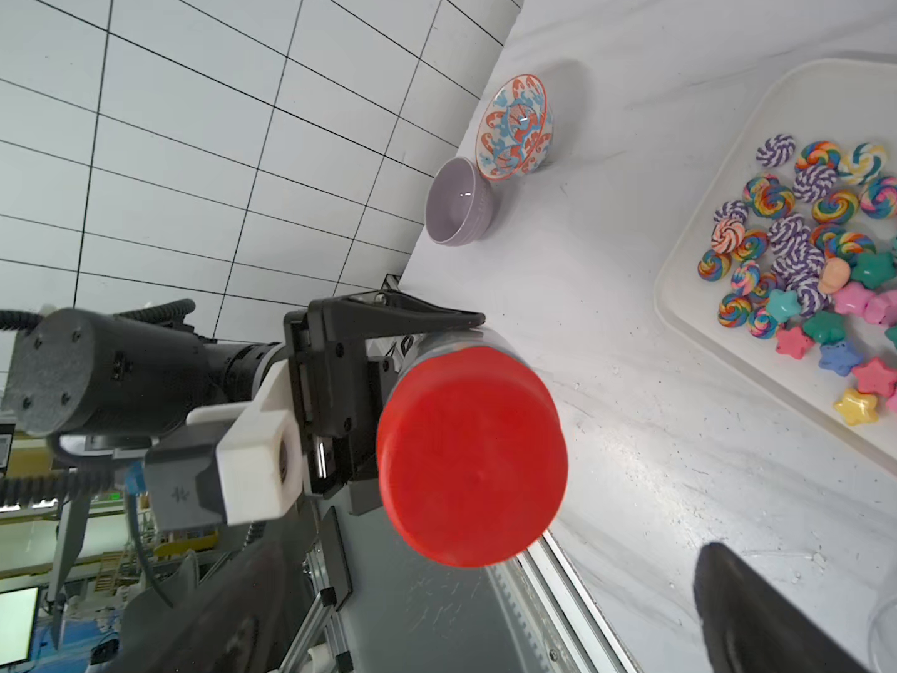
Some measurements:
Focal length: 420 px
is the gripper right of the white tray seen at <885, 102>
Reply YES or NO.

NO

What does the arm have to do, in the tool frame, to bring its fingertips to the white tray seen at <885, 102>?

right: 11.0 inches, up: 3.4 inches, forward: 10.7 inches

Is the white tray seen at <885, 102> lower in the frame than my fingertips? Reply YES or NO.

NO

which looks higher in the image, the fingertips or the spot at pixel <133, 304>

the spot at pixel <133, 304>

